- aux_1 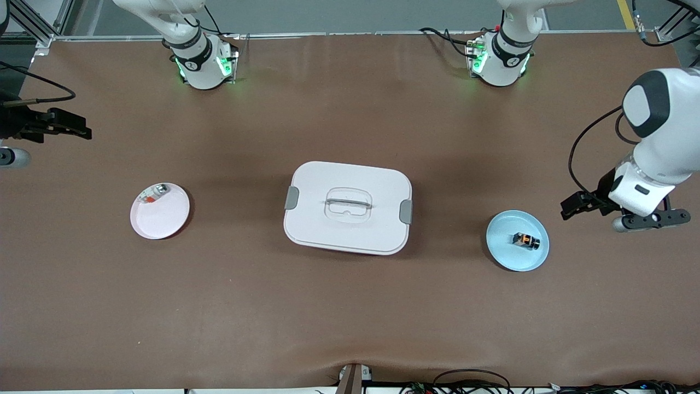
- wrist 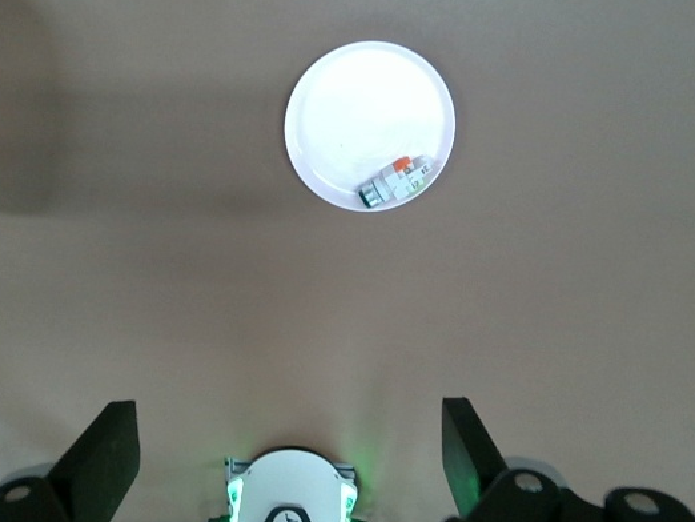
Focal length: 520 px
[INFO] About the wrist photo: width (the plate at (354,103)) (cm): 19
